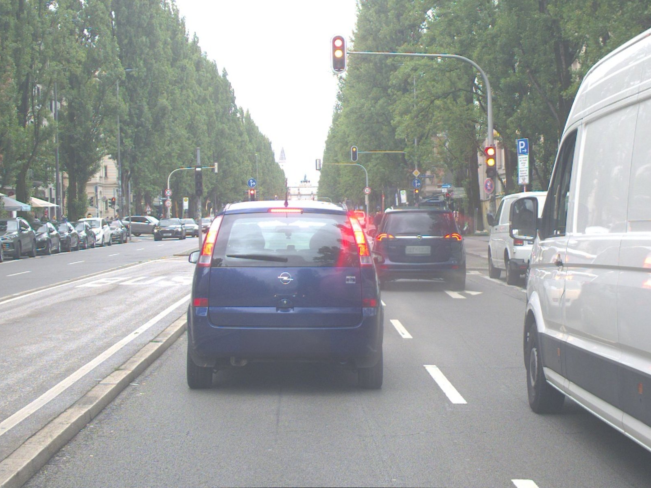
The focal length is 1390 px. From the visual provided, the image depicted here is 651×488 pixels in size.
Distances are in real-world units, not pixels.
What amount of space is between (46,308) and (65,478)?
42.6ft

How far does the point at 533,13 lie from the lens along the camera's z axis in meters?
51.2

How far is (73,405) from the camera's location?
10.1 metres

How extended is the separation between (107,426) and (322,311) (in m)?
2.30

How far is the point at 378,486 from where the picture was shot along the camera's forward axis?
25.2 ft

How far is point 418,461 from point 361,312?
307cm

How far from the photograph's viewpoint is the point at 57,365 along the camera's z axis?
42.1 feet

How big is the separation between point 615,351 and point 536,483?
87 cm

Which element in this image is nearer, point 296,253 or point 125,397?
point 125,397

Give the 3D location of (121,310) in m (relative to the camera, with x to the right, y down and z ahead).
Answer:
(-2.86, 0.94, 19.59)

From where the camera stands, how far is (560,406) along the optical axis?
33.6 feet

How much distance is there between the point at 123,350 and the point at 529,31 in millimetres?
39226

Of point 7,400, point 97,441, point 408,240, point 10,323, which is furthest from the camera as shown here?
point 408,240

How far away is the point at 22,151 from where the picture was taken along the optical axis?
243 ft

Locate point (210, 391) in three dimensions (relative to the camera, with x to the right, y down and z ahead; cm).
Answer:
(-98, 124, 1183)

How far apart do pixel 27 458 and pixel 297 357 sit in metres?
3.67

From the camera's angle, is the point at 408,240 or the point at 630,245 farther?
the point at 408,240

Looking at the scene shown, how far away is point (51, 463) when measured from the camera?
821 cm

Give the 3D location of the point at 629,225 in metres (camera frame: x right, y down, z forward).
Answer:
(1.67, -0.10, 7.65)

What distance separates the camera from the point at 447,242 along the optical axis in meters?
26.6

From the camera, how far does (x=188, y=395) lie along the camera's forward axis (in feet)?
37.6

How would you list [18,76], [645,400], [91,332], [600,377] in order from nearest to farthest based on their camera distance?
[645,400] < [600,377] < [91,332] < [18,76]
